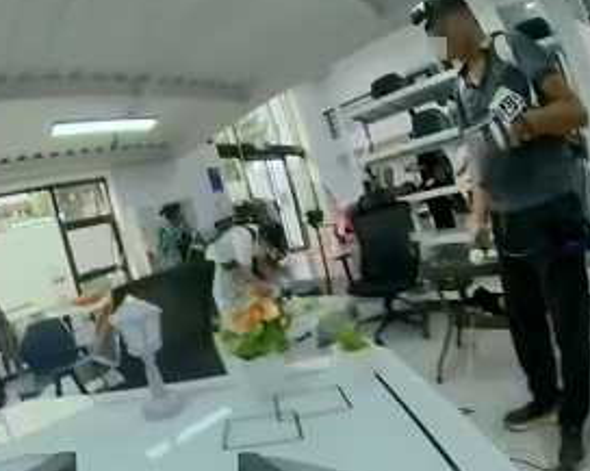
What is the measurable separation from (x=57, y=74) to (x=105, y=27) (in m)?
0.699

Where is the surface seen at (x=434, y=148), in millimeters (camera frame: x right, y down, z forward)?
(1254, -764, 3115)

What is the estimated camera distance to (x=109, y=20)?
2089 mm

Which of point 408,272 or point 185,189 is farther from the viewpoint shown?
point 185,189

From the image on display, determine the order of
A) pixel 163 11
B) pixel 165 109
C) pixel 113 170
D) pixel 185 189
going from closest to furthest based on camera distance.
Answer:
pixel 163 11 → pixel 165 109 → pixel 113 170 → pixel 185 189

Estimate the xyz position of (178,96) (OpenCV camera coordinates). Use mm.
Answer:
(-1171, -1597, 3478)

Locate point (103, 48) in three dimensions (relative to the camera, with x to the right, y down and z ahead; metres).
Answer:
(-1.457, -1.699, 2.368)

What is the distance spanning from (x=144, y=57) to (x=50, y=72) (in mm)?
884

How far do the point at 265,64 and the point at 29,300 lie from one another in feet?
13.094

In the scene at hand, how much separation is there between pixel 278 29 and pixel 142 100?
1569 millimetres

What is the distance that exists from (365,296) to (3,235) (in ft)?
13.127

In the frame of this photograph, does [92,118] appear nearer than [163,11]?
No

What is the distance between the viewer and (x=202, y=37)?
9.462ft

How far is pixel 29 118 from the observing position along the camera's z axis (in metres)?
2.493

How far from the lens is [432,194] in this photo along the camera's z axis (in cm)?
291.9

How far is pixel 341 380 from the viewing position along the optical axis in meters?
0.483

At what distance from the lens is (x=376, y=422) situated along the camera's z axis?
36.8cm

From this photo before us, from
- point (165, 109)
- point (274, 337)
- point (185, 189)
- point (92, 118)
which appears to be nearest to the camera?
point (274, 337)

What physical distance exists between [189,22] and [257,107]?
185.6cm

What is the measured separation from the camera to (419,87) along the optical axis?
9.450 feet

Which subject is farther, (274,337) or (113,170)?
(113,170)

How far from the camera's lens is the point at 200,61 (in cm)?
328.7

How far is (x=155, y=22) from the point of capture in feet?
7.830
